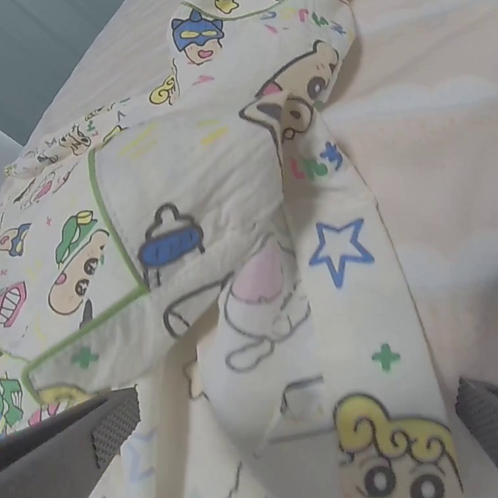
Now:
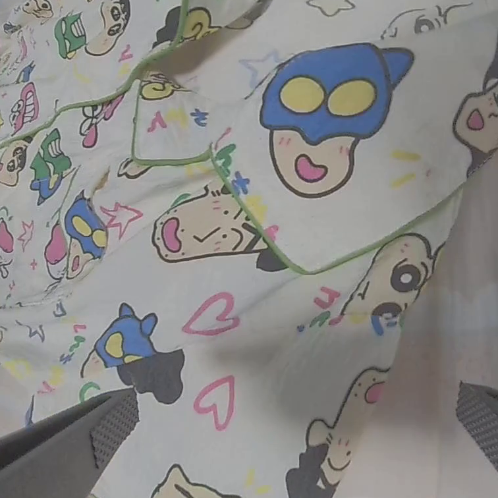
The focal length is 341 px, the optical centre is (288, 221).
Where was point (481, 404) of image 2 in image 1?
on the gripper
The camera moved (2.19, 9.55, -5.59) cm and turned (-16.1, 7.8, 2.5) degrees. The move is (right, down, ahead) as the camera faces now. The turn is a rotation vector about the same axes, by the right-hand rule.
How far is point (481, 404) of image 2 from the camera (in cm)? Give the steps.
In image 1: it moves with the camera, so can't triangulate
Depth by eye ≈ 7.7 cm
